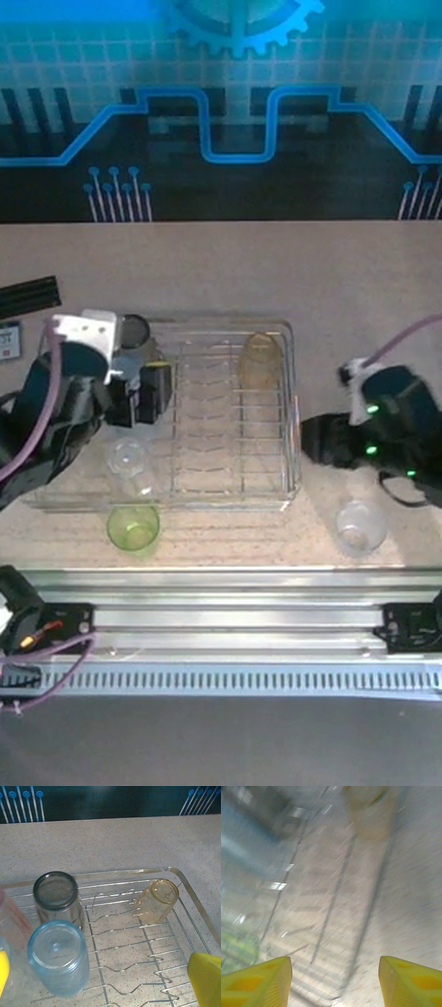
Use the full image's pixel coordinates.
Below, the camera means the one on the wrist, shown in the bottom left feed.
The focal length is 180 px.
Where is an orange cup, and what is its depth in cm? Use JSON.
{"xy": [158, 901], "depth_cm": 32.1}
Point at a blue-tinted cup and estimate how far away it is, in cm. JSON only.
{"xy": [58, 958], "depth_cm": 19.4}
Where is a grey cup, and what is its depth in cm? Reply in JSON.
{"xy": [57, 894], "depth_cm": 23.5}
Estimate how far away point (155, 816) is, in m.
0.652
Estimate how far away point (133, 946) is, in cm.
37.8
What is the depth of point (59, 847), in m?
0.517
